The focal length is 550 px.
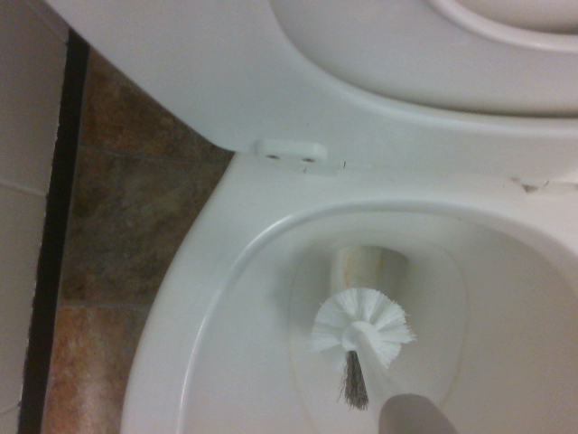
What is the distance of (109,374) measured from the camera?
740 millimetres

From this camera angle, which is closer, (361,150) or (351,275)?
(361,150)

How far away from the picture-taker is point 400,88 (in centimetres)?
25.6

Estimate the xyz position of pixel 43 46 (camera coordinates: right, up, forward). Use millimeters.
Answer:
(-295, 199, 663)

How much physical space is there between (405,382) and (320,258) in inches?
5.64

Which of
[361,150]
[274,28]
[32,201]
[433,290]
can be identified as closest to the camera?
[274,28]

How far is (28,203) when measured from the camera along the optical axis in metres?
0.647

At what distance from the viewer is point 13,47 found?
1.958ft

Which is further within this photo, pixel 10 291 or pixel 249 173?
pixel 10 291

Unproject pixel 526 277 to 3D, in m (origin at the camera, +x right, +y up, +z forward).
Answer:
(0.187, -0.051, 0.436)

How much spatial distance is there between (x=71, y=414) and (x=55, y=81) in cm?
43.2

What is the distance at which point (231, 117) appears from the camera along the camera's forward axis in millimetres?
286

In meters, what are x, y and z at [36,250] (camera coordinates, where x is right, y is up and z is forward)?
(-0.308, -0.046, 0.672)

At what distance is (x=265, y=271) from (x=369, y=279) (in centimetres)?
19.2

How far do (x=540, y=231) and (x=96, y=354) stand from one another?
0.592m

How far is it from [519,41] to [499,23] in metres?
0.011

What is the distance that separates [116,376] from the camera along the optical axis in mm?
740

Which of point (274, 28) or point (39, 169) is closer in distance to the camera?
point (274, 28)

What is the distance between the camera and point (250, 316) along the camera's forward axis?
449mm

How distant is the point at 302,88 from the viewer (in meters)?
0.255

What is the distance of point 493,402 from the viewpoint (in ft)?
1.504

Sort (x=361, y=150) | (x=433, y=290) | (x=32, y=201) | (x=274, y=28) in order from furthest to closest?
(x=32, y=201)
(x=433, y=290)
(x=361, y=150)
(x=274, y=28)

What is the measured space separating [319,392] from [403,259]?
0.169 m
